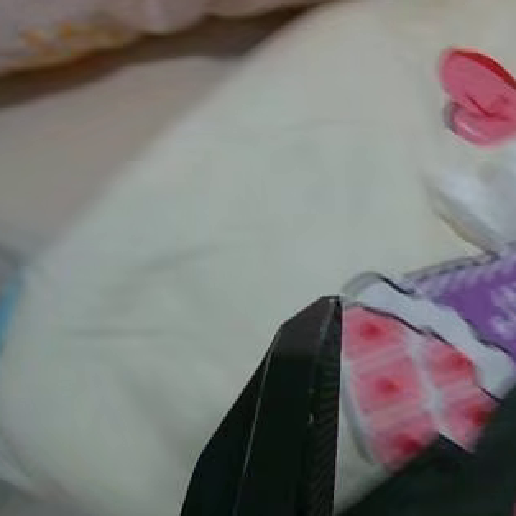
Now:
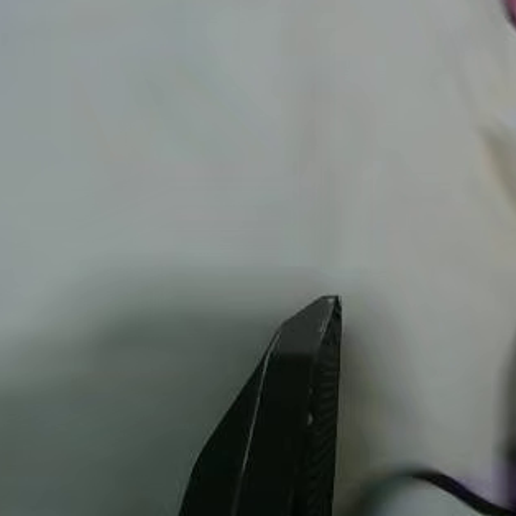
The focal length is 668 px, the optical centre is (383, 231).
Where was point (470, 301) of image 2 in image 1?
[405, 232]
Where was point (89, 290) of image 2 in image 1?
[283, 216]
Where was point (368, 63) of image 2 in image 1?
[381, 146]
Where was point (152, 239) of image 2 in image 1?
[301, 203]
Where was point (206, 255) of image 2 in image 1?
[318, 209]
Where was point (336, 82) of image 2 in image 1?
[367, 153]
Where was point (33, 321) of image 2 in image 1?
[267, 224]
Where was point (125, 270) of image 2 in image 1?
[293, 212]
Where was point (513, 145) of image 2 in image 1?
[434, 179]
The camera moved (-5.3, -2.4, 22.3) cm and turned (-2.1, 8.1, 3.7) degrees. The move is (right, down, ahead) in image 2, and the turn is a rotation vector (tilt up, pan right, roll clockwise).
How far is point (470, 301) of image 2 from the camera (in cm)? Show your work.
In image 1: (405, 232)
Lens distortion: small
Corrected for the turn = (405, 232) rotated by (2.1, -8.1, -3.7) degrees = (310, 209)
Parallax in x = 310 - 470 = -160 px
Pixels from centre = 310 - 383 = -73 px
Depth = (focal length * move right - pixels from centre * move ahead) / parallax = (668 * (-5.3) - (-73) * 22.3) / (-160) = (-3540.4 - (-1627.9)) / (-160) = -1912.5 / (-160) = 12.0 cm
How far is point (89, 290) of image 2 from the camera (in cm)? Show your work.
In image 1: (283, 216)
Lens distortion: small
Corrected for the turn = (283, 216) rotated by (2.1, -8.1, -3.7) degrees = (182, 200)
Parallax in x = 182 - 89 = 93 px
Pixels from centre = 182 - 383 = -201 px
Depth = (focal length * move right - pixels from centre * move ahead) / parallax = (668 * (-5.3) - (-201) * 22.3) / 93 = (-3540.4 - (-4482.3)) / 93 = 941.9 / 93 = 10.1 cm
